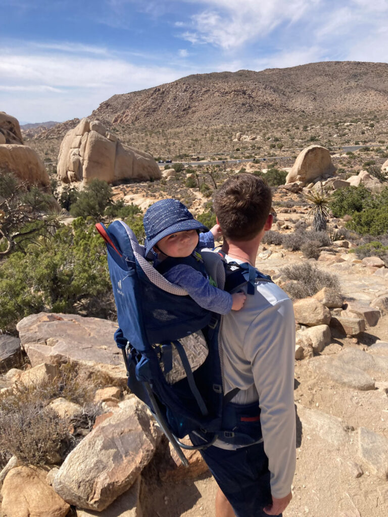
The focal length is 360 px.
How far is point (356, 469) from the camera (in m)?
2.824
